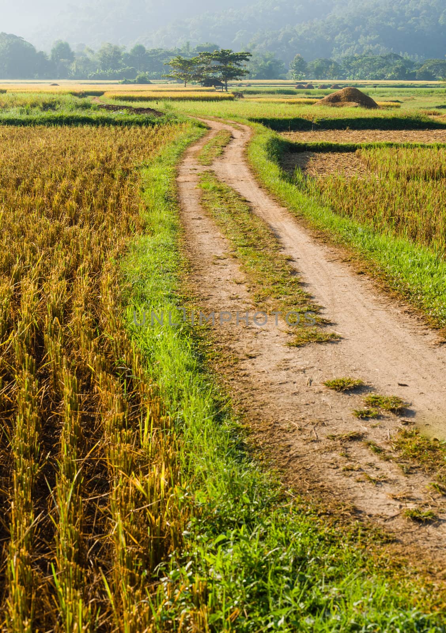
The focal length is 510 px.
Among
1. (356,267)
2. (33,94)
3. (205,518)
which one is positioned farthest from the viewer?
(33,94)

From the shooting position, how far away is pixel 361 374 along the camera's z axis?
16.1 feet

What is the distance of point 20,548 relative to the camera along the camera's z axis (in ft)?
9.43

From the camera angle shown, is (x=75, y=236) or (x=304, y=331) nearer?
(x=304, y=331)

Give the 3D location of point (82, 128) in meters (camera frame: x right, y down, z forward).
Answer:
(-6.96, -9.26, 25.25)

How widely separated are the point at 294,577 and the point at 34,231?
7.74 metres

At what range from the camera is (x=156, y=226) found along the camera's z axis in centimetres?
962

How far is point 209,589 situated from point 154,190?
35.2ft

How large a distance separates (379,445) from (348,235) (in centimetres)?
594

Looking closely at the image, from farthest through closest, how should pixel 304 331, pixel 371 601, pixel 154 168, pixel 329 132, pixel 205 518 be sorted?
pixel 329 132 > pixel 154 168 > pixel 304 331 > pixel 205 518 > pixel 371 601

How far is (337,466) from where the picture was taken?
3.73 meters

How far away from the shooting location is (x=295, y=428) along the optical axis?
4164 mm

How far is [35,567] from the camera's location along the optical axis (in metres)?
2.93

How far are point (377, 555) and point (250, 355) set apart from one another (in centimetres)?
263

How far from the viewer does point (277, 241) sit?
890cm

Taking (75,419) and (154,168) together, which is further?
(154,168)

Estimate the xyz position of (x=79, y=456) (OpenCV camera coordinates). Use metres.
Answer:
(-1.07, 1.04, 3.80)

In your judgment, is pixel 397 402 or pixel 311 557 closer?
pixel 311 557

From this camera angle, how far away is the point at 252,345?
5.55 m

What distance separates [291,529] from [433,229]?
7932 mm

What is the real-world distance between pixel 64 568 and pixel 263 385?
2.47 meters

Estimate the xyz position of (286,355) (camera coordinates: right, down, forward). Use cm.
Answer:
(67, 41, 533)

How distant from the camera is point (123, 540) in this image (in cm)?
286
